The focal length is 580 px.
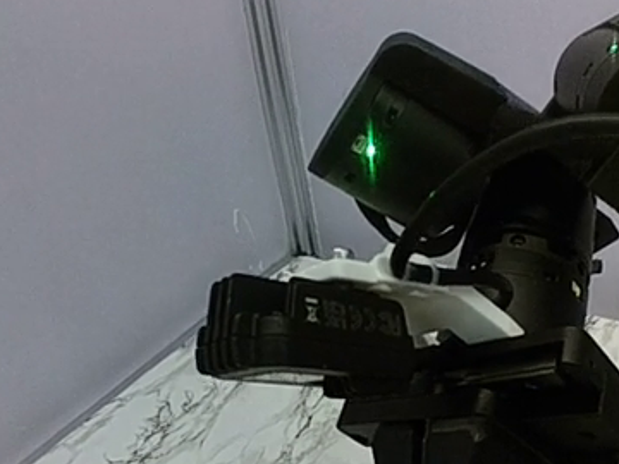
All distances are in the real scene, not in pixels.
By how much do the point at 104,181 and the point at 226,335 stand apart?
0.522 meters

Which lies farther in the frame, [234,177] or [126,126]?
[234,177]

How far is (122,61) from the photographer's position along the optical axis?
23.89 inches

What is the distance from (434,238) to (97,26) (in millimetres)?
497

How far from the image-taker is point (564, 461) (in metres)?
0.171

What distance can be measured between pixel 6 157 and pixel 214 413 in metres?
0.329

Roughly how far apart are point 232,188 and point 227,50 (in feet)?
0.596

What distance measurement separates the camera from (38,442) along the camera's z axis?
1.858 ft

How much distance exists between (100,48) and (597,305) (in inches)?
25.27

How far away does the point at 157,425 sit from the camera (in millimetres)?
555

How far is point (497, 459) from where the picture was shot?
0.514 ft

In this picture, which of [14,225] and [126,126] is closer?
[14,225]

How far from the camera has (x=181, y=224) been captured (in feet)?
2.314

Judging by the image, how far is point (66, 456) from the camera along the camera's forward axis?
20.83 inches

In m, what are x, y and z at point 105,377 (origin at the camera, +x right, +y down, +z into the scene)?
(-0.240, 0.164, 0.636)

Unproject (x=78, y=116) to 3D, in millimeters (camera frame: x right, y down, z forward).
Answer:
(-243, -126, 575)

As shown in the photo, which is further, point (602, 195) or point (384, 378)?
point (602, 195)

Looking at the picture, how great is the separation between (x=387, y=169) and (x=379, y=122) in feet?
0.059

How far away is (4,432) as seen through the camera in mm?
534

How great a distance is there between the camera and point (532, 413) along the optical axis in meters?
0.163

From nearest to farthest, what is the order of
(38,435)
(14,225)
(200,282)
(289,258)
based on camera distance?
(14,225) < (38,435) < (200,282) < (289,258)

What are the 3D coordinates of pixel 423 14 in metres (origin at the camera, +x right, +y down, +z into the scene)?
(0.127, -0.252, 0.630)

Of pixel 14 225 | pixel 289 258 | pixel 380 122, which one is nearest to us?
pixel 380 122
